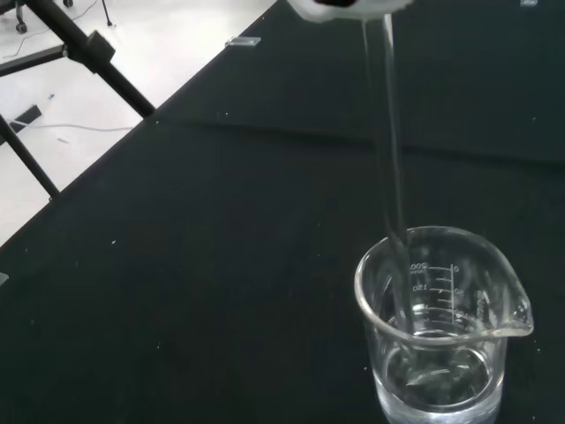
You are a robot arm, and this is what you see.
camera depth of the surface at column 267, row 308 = 0.37 metres
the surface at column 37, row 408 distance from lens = 0.35 metres
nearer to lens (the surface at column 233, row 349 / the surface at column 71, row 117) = the surface at column 233, row 349
